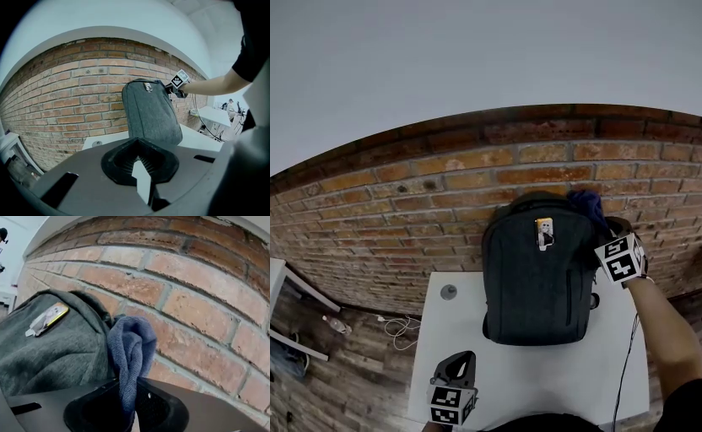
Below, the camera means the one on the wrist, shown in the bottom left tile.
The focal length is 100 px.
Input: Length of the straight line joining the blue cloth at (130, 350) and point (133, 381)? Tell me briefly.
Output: Straight line: 32 mm.
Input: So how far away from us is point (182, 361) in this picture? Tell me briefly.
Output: About 129 mm.
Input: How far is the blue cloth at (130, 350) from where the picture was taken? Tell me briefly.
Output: Its depth is about 102 mm.
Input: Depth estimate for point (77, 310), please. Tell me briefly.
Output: That's 131 mm.
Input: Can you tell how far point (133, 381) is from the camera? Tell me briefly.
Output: About 89 mm from the camera.
